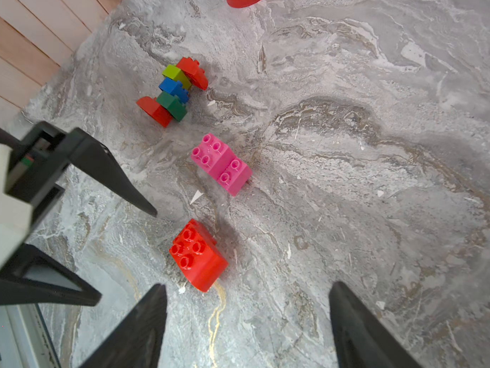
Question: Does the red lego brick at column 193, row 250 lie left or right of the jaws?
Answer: left

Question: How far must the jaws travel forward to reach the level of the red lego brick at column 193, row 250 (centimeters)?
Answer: 9.8

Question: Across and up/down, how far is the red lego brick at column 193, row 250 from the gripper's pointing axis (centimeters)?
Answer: left 5.3 / down 7.7

